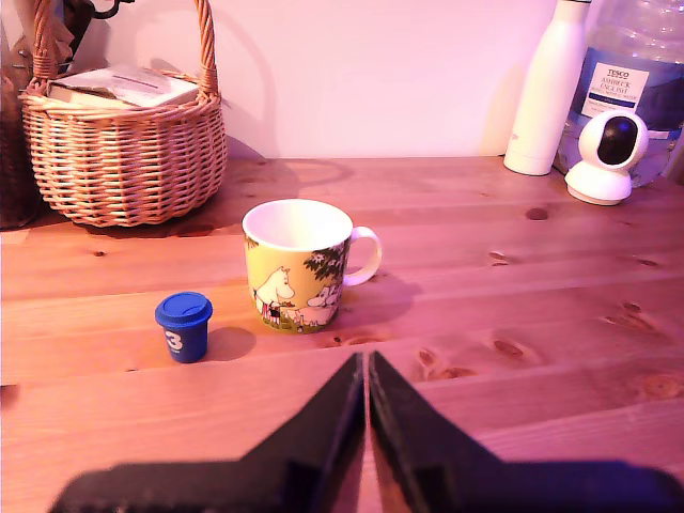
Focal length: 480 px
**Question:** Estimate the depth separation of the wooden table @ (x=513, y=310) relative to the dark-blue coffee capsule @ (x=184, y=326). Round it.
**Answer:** 11 cm

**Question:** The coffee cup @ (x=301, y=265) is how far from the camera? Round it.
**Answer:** 33 cm

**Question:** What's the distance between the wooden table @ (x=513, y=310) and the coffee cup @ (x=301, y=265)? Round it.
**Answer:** 20 cm

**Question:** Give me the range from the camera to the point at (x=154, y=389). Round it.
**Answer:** 32 cm

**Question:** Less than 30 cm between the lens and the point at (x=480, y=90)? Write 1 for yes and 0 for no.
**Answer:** 0

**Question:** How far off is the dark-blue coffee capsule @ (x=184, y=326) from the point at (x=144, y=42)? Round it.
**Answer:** 44 cm

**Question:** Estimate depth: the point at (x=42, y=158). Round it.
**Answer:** 44 cm

